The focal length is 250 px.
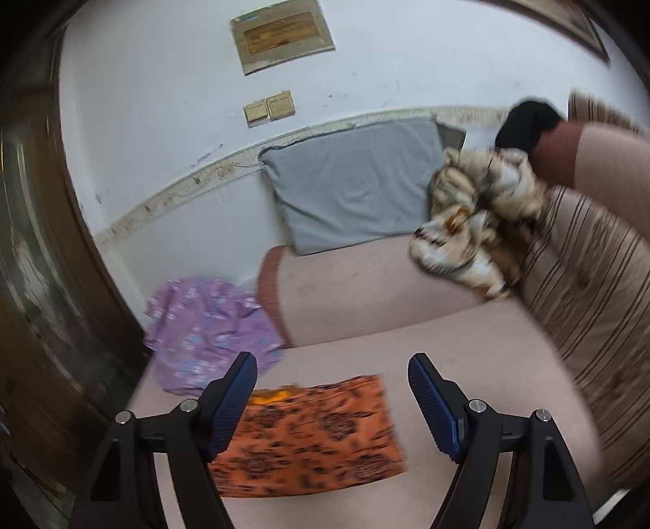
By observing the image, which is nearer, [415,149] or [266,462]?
[266,462]

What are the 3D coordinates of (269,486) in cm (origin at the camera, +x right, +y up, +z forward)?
(-11.5, -38.6, 35.5)

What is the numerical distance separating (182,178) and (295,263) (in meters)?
0.579

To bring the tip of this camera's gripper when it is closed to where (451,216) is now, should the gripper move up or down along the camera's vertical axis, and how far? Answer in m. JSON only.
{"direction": "up", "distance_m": 0.235}

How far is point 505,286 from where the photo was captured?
2.102 ft

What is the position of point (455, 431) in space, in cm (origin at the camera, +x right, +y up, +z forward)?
(4.2, -4.9, 6.5)

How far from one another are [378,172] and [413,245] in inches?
9.67

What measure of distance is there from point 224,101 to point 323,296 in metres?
0.769

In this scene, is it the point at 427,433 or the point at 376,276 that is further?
the point at 376,276

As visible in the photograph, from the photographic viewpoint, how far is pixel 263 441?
44.8 cm

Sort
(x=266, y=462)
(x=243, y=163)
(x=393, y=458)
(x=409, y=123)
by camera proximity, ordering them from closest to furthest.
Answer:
(x=393, y=458) < (x=266, y=462) < (x=409, y=123) < (x=243, y=163)

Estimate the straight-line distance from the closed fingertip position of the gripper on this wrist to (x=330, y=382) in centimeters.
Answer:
51.6

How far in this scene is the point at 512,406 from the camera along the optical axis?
380 mm

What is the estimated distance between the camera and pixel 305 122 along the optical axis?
0.704 metres

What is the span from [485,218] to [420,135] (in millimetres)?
321

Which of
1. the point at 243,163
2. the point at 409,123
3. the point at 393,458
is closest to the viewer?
the point at 393,458

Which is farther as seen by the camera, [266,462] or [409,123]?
[409,123]

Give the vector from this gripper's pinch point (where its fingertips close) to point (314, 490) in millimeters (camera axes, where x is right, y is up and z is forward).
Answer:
(-28, -343, 218)

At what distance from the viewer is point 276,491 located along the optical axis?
1.146ft

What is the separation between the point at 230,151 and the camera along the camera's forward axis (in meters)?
0.745

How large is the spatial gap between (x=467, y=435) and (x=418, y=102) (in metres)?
0.936

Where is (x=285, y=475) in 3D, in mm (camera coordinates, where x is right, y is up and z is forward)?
(-84, -365, 375)

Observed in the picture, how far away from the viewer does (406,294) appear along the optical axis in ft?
2.231

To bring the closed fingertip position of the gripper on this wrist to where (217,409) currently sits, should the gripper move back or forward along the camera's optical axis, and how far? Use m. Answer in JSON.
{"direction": "back", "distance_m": 0.055}

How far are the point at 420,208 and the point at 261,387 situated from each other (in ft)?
2.319

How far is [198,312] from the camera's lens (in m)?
0.765

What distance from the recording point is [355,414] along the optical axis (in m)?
0.465
